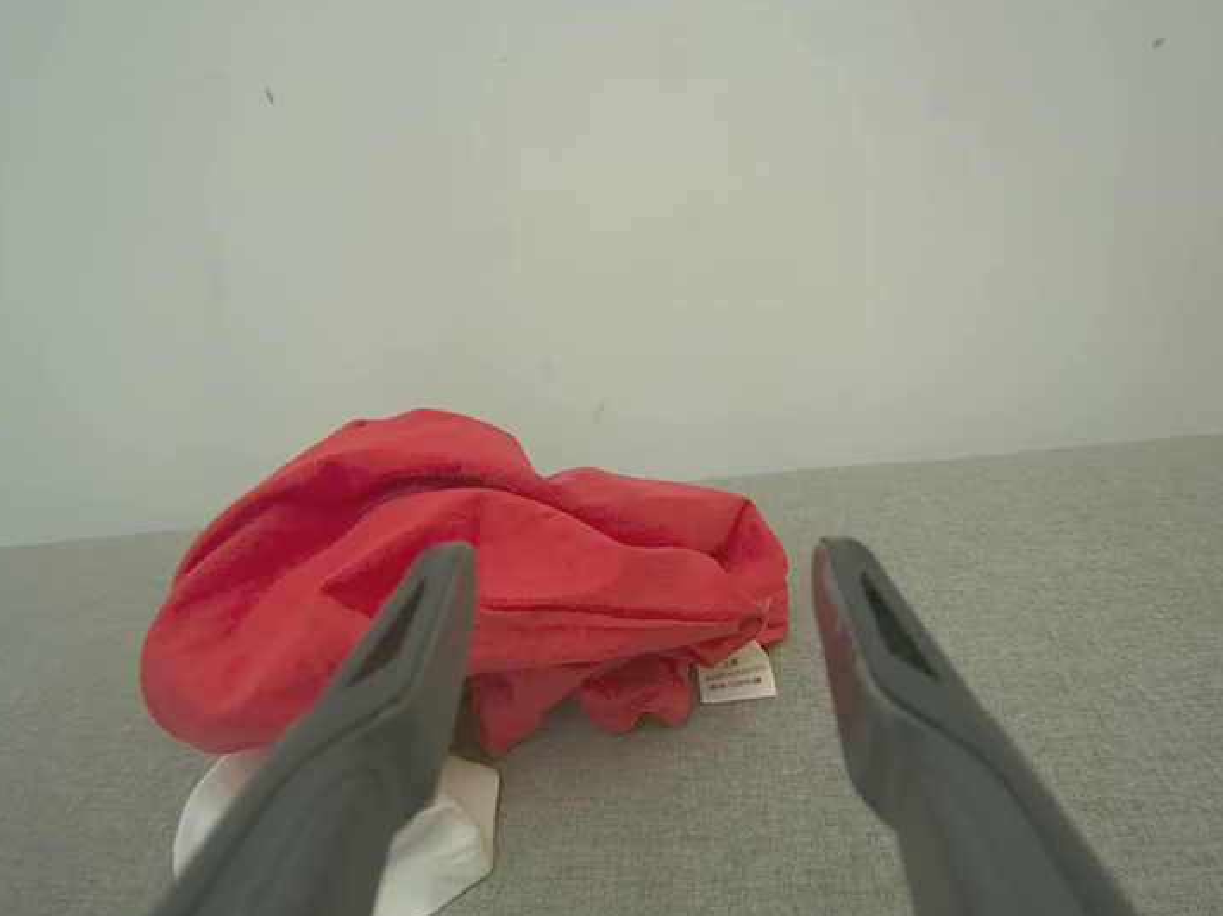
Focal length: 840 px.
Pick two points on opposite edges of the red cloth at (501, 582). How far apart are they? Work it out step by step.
Real size ≈ 19.5 cm
Endpoints: (174, 579), (784, 586)
Size in the image = √((784 − 174)² + (586 − 579)²) = 610 px
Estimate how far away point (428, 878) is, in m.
0.23
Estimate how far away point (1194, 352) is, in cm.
58.7
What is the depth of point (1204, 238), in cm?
55.4
